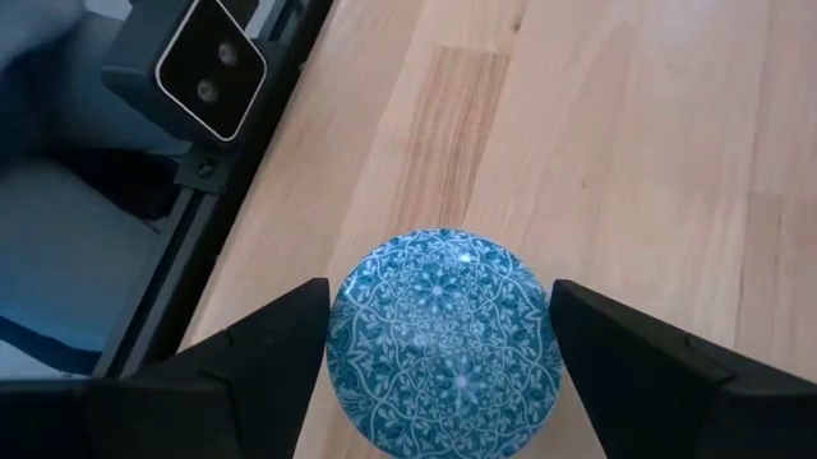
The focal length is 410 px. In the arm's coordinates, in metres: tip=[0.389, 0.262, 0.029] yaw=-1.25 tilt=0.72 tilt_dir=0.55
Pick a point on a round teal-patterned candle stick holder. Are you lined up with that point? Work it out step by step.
Round teal-patterned candle stick holder: at (443, 338)
Spot straight below the gripper: (447, 297)
Error right in the image ≈ -0.001 m
Error up in the image ≈ -0.011 m
Image right, in the arm's axes = (cos(yaw), sin(yaw)) = (cos(-1.25), sin(-1.25)) = (0.315, -0.949)
Image up, in the arm's axes = (-sin(yaw), cos(yaw)) = (0.949, 0.315)
Move = error right · image right + error up · image up = -0.001 · (0.315, -0.949) + (-0.011) · (0.949, 0.315) = (-0.011, -0.003) m
New position = tip + move = (0.389, 0.262) + (-0.011, -0.003) = (0.378, 0.259) m
Distance to move = √((-0.011)² + (-0.003)²) = 0.011 m
Lined up (within 0.02 m)? 0.011 < 0.02, so yes
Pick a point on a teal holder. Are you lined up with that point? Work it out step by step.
Teal holder: at (338, 344)
Spot straight below the gripper: (447, 297)
Error right in the image ≈ -0.026 m
Error up in the image ≈ -0.012 m
Image right, in the arm's axes = (cos(yaw), sin(yaw)) = (cos(-1.25), sin(-1.25)) = (0.315, -0.949)
Image up, in the arm's axes = (-sin(yaw), cos(yaw)) = (0.949, 0.315)
Move = error right · image right + error up · image up = -0.026 · (0.315, -0.949) + (-0.012) · (0.949, 0.315) = (-0.020, 0.021) m
New position = tip + move = (0.389, 0.262) + (-0.020, 0.021) = (0.369, 0.283) m
Distance to move = √((-0.020)² + 0.021²) = 0.029 m
Lined up (within 0.02 m)? 0.029 ≥ 0.02, so no
